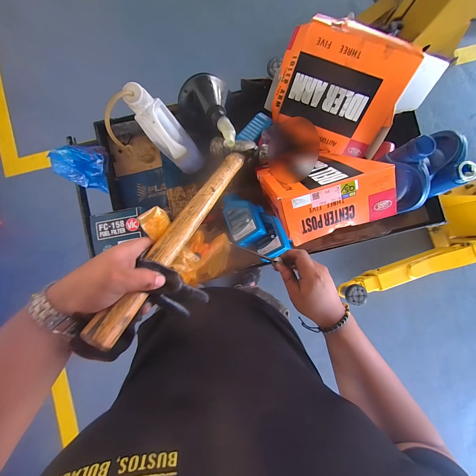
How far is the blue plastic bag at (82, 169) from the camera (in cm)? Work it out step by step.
Endpoints: (48, 157), (106, 157)
Real size ≈ 14.3 cm
Size in pixels = 106 - 48 = 58 px
Focal length ≈ 220 px
Distance from the camera = focal length · real size / size in pixels = 220 · 14.3 / 58 = 54.2 cm
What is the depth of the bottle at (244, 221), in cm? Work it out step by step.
Endpoints: (244, 199), (244, 248)
Real size ≈ 11.6 cm
Size in pixels = 248 - 199 = 49 px
Distance from the camera = focal length · real size / size in pixels = 220 · 11.6 / 49 = 52.1 cm
